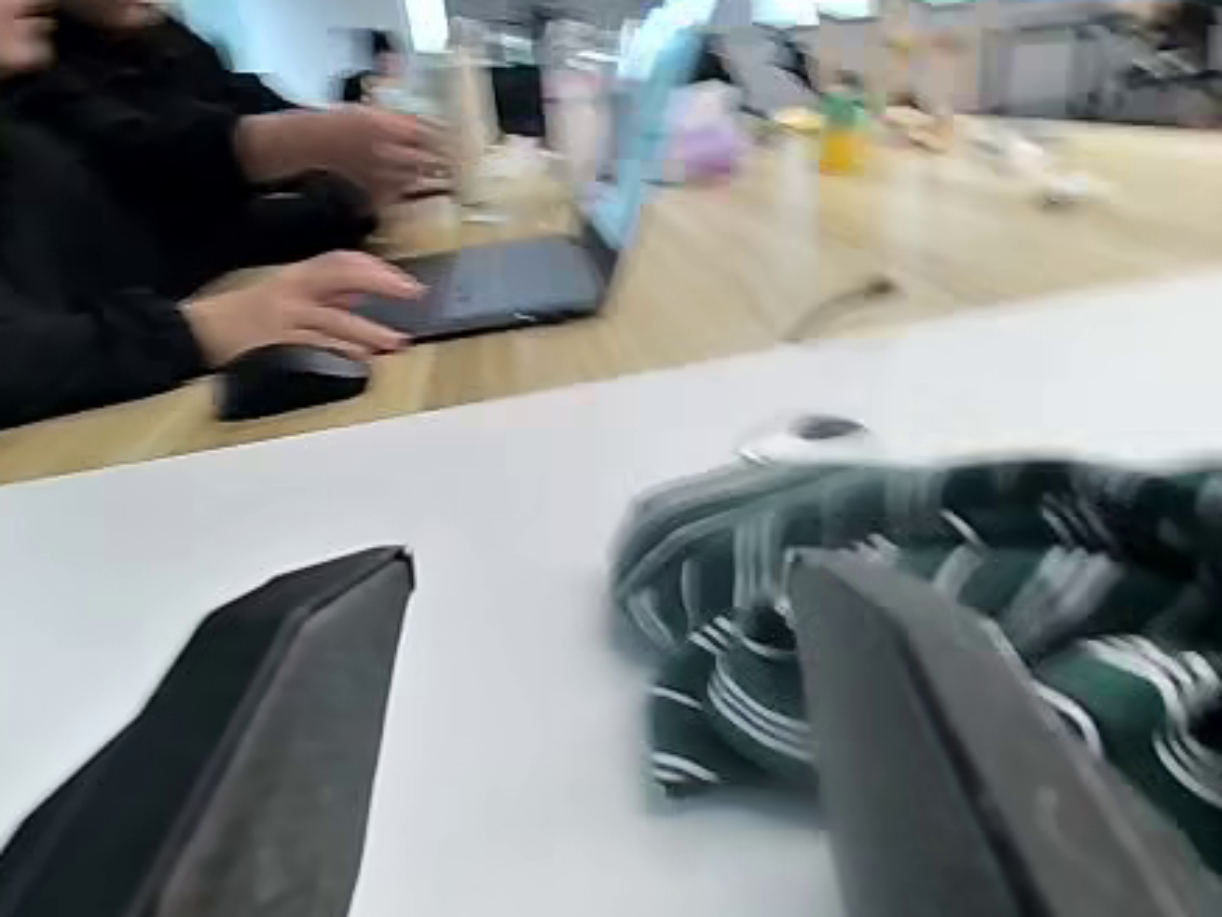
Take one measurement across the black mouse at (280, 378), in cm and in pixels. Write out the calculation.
Actual size ≈ 8.4 cm
Edges: (217, 391), (360, 362)
Size in the image = √((360 − 217)² + (391 − 362)²) = 146 px
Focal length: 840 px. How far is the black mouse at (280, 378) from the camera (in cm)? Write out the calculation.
Depth = focal length × actual size / size in the image = 840 × 8.4 / 146 = 48.3 cm
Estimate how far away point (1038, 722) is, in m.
0.064
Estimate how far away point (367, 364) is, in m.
0.533
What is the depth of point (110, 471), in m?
0.423
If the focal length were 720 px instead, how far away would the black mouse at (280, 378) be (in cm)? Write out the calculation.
Depth = focal length × actual size / size in the image = 720 × 8.4 / 146 = 41.4 cm
